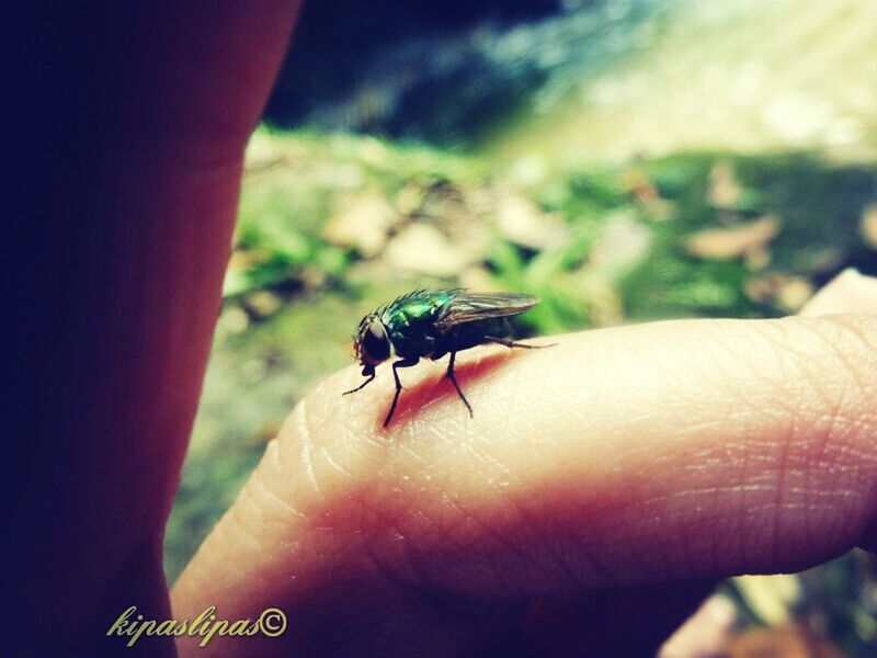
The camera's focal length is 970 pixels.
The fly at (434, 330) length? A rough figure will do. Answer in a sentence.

It comes to about 0.01 metres.

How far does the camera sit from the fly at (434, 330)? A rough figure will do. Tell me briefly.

About 0.05 metres.

